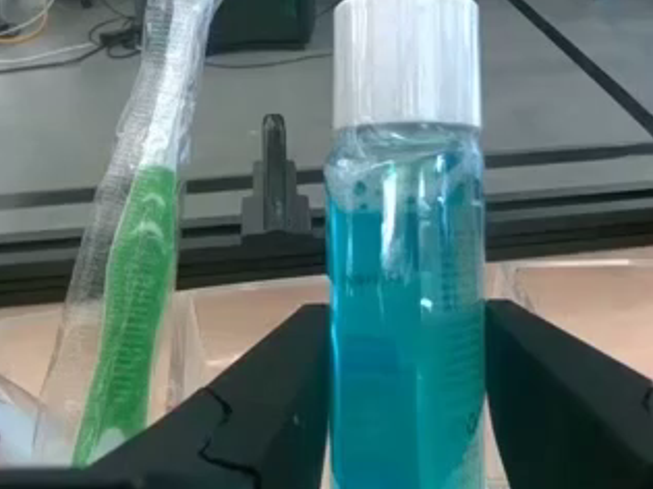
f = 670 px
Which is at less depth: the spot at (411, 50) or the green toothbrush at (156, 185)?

spot at (411, 50)

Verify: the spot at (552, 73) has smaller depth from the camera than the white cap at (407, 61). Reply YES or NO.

NO

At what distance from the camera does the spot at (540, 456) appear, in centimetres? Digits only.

8.3

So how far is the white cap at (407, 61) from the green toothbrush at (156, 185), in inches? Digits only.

2.2

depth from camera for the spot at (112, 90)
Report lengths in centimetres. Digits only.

253.3

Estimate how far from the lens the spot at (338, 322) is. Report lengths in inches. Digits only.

3.7

